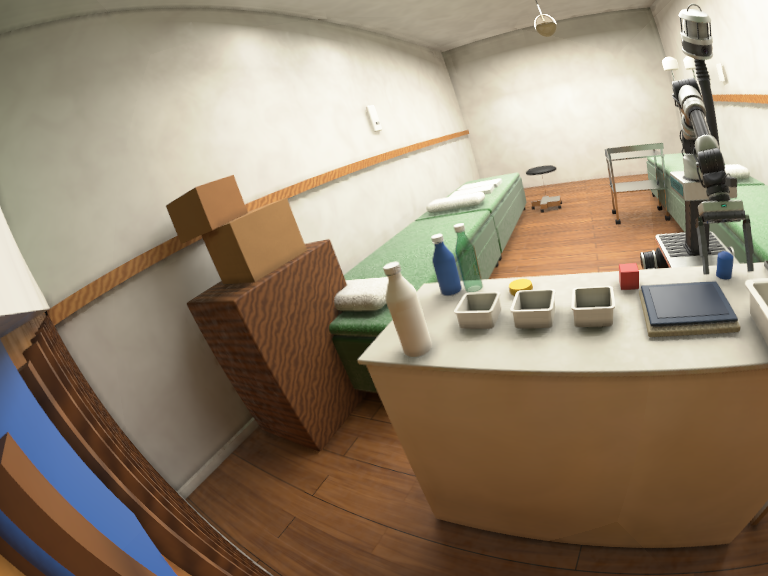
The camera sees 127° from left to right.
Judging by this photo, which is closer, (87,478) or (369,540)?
(87,478)

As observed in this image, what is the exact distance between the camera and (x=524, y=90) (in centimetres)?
502.1

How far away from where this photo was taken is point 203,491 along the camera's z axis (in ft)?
5.192

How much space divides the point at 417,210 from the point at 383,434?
295.8 centimetres

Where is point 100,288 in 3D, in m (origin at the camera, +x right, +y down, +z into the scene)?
(-1.407, 0.002, 1.312)

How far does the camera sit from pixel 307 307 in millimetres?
1713

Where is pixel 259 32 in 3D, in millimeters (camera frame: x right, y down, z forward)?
(-1014, -2082, 2150)

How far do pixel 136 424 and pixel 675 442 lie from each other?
2.215m

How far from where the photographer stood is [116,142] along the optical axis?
1381 mm

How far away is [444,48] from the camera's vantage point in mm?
5092

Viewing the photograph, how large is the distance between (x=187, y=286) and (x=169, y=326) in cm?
25.8

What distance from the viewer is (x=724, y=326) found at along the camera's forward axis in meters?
0.442

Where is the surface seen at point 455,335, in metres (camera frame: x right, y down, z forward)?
(0.172, 0.114, 0.813)

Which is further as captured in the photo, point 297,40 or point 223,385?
point 297,40

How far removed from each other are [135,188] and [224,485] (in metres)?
1.741

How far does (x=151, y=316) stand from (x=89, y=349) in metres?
0.408

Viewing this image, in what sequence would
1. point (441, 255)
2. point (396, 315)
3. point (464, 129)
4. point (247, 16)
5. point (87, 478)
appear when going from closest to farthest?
point (87, 478) < point (396, 315) < point (441, 255) < point (247, 16) < point (464, 129)

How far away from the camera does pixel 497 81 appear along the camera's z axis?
5.168 metres

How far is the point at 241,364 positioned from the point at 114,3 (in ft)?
7.692

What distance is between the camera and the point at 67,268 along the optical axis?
1194 millimetres

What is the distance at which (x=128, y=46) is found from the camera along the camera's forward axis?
1.321 m

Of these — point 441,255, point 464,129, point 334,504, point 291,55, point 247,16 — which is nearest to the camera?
point 441,255

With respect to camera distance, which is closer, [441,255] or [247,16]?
[441,255]
